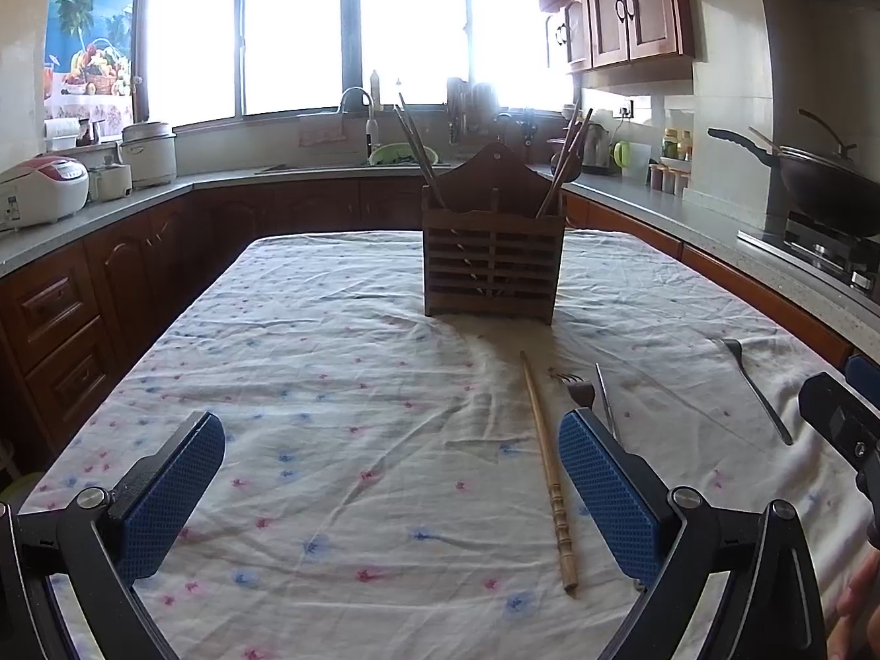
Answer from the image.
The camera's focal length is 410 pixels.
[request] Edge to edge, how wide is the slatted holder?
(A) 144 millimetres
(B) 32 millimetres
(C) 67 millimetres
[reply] A
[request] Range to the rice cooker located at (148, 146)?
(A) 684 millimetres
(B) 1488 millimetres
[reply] B
